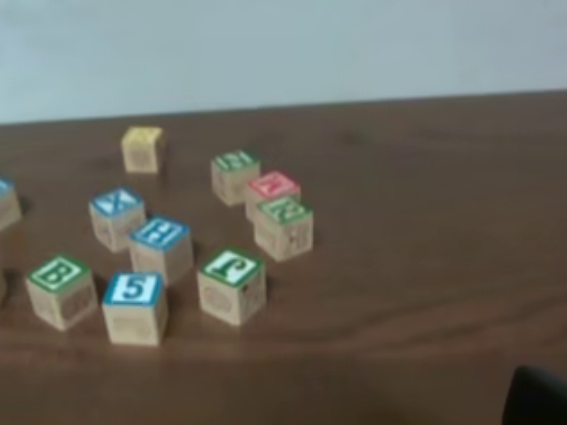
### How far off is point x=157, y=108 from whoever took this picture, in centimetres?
about 60.3 cm

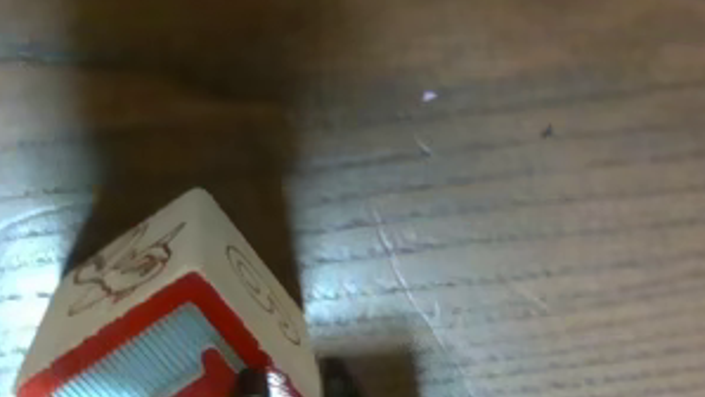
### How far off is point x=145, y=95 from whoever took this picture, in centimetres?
about 11.2 cm

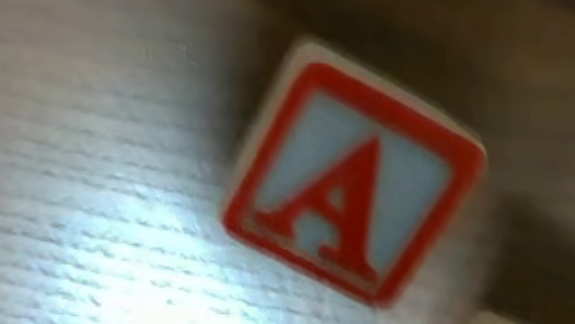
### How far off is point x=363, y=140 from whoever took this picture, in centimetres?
about 8.8 cm

